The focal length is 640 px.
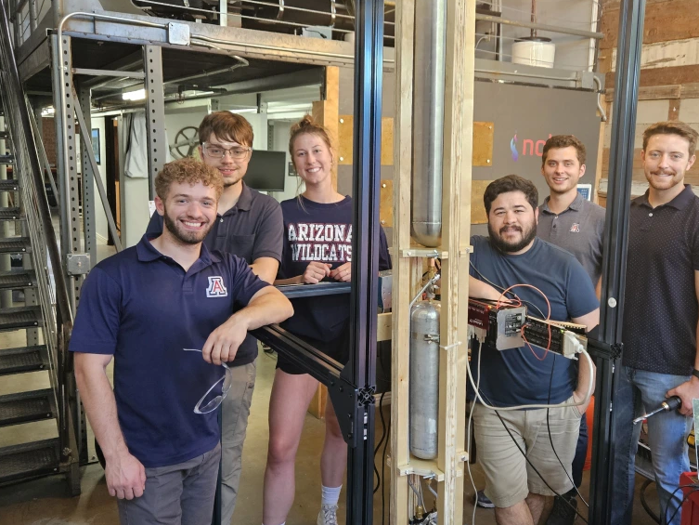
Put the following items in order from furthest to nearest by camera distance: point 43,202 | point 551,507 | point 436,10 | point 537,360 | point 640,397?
point 43,202
point 551,507
point 640,397
point 537,360
point 436,10

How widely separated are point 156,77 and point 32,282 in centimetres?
161

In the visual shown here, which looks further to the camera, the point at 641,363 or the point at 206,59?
the point at 206,59

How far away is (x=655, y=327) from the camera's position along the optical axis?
2.40 meters

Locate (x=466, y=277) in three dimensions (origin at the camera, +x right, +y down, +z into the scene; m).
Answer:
(0.26, 0.03, 1.43)

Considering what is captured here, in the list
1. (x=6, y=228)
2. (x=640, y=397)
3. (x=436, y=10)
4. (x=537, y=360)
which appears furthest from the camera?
(x=6, y=228)

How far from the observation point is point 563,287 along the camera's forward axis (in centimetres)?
213

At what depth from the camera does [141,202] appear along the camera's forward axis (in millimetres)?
9171

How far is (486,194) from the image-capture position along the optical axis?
2145mm

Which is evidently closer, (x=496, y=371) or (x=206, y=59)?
(x=496, y=371)

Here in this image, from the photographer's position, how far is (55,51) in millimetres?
3048

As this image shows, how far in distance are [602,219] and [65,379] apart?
274cm

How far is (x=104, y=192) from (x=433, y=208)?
2.44 m

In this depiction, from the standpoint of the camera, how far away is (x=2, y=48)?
5.27m

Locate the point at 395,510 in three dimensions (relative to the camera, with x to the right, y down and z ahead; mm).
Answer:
(108, 560, 1466)

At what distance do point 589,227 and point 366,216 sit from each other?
69.9 inches

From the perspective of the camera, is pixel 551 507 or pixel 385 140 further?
pixel 385 140

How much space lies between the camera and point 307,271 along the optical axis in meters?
2.35

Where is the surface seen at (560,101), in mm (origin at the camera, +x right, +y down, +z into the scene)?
(1623, -1238, 4793)

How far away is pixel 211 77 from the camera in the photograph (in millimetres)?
5105

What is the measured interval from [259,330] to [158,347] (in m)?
0.27

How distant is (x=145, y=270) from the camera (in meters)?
1.80

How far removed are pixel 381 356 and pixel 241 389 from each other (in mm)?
850
